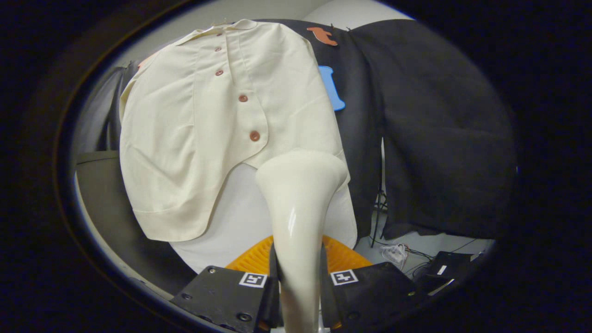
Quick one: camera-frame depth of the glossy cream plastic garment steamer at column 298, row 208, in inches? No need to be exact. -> The z-distance from the camera to the glossy cream plastic garment steamer at column 298, row 208 is 5 inches.
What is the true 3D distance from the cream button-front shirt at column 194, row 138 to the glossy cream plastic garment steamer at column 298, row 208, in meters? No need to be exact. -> The distance from the cream button-front shirt at column 194, row 138 to the glossy cream plastic garment steamer at column 298, row 208 is 0.18 meters.
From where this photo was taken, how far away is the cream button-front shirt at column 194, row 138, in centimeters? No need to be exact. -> Relative to the camera, the cream button-front shirt at column 194, row 138 sits at a depth of 17 centimeters.
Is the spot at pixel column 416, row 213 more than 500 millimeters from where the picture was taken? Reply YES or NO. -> YES
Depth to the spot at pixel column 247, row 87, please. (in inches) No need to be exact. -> Measured from the camera, the spot at pixel column 247, row 87 is 8 inches away.
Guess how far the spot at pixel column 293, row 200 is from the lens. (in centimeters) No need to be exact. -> Relative to the camera, the spot at pixel column 293, row 200 sits at a depth of 12 centimeters.
